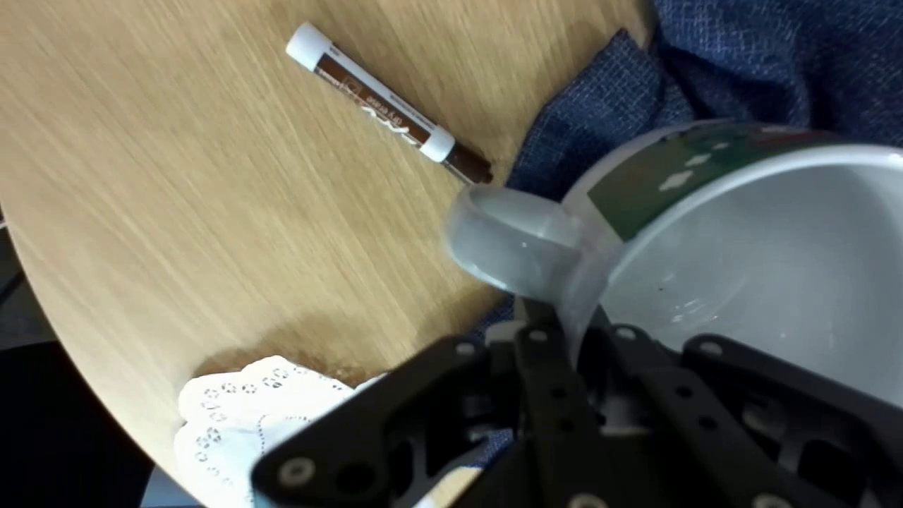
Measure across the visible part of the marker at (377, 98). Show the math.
Real size ~ 11.7 cm
Endpoints: (293, 35), (488, 181)
Apparent size = sqrt((488 - 293)**2 + (181 - 35)**2) = 244 px
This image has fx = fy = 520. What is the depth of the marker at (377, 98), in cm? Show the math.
Depth = focal length * real size / apparent size = 520 * 11.7 / 244 = 24.9 cm
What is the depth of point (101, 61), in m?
0.263
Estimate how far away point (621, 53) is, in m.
0.226
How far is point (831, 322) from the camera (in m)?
0.187
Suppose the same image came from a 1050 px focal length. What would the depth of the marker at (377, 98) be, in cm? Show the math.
Depth = focal length * real size / apparent size = 1050 * 11.7 / 244 = 50.3 cm
